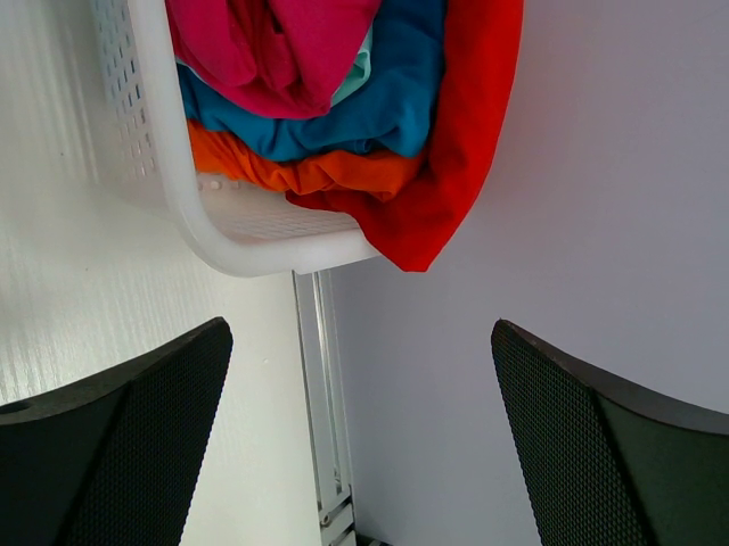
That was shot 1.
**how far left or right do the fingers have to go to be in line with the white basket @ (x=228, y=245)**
5.2 centimetres to the left

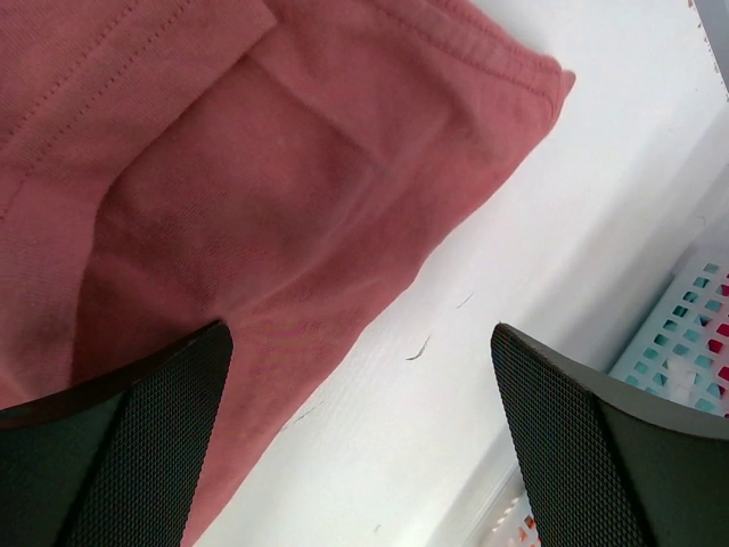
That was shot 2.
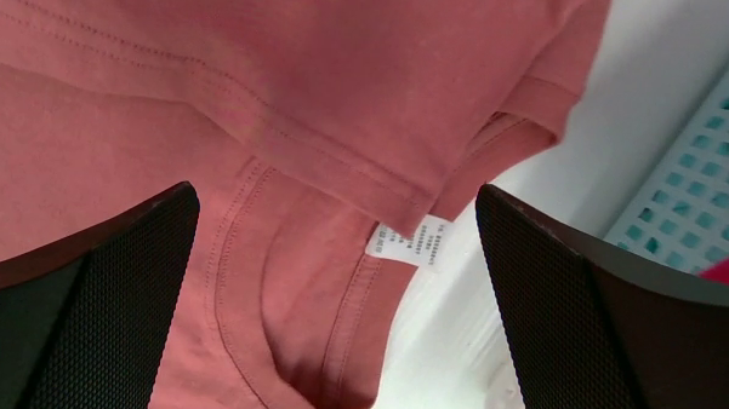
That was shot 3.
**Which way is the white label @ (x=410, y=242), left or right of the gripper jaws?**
right

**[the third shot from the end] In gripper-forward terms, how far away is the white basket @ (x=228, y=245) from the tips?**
approx. 4.0 centimetres

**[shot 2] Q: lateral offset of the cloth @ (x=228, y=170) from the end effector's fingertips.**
3.7 centimetres to the left

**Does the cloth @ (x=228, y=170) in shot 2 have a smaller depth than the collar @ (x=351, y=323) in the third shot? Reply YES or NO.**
YES

